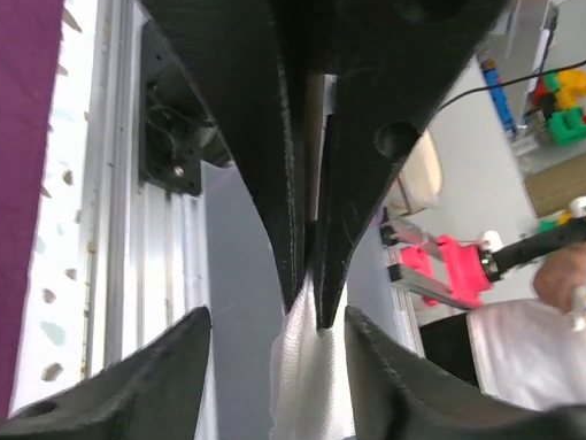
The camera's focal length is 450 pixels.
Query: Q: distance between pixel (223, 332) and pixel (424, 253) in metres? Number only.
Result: 0.605
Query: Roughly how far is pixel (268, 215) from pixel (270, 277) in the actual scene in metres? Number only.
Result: 0.407
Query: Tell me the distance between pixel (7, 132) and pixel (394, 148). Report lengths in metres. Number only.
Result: 0.328
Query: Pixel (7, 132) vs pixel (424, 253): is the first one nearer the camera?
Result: Yes.
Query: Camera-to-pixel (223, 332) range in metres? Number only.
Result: 0.421
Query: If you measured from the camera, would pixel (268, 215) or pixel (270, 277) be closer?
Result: pixel (268, 215)
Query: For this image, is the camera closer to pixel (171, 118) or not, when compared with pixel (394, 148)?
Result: No.
